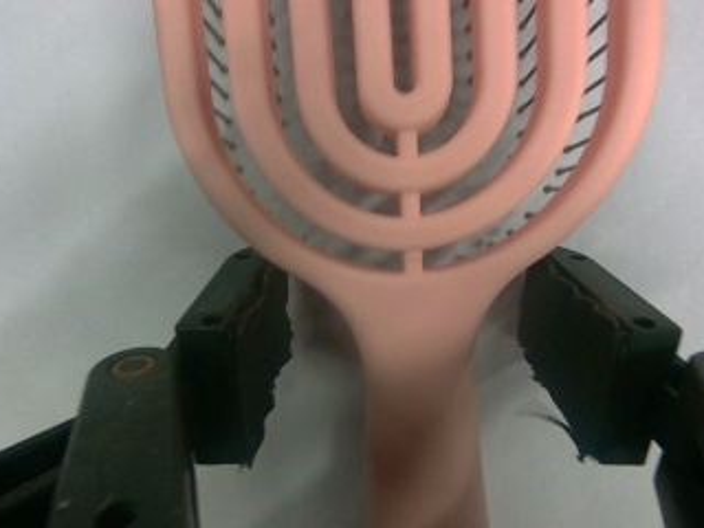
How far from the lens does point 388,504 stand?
8.7 centimetres

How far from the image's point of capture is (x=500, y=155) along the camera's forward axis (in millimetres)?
100

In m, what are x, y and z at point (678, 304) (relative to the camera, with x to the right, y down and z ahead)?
(0.071, 0.009, 0.102)

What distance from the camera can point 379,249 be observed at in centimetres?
8.1

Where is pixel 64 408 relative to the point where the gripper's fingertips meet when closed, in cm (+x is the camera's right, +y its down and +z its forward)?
(-8.4, 2.9, 0.7)

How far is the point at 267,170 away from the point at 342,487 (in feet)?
0.27

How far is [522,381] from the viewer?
10.7cm

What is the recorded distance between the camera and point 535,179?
0.07 meters

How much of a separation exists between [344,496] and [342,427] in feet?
0.06

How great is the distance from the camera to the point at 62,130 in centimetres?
11.3

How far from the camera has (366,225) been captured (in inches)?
3.11

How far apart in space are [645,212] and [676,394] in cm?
5.0

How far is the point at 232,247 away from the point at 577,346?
0.247ft

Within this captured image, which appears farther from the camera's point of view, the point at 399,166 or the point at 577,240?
the point at 577,240

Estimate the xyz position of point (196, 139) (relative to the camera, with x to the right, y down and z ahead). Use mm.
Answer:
(-21, -17, 66)

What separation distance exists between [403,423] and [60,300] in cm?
8.9

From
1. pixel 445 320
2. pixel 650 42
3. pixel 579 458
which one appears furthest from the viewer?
pixel 579 458

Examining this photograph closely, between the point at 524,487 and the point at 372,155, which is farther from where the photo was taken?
the point at 524,487

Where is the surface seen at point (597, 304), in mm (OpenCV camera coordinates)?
(37, 6, 71)

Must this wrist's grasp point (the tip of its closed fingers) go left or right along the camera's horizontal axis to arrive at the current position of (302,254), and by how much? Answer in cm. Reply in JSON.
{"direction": "left", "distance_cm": 1.9}

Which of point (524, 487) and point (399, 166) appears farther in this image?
point (524, 487)

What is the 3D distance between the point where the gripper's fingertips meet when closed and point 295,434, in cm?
4.2

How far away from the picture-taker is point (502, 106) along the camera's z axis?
0.07 meters

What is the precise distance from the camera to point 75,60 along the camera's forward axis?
11.1 centimetres

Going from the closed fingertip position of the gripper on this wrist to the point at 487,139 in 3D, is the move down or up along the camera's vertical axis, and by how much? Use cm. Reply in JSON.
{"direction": "up", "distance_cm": 2.6}

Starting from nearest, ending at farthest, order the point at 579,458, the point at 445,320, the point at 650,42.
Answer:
1. the point at 650,42
2. the point at 445,320
3. the point at 579,458

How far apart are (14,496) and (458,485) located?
0.07 meters
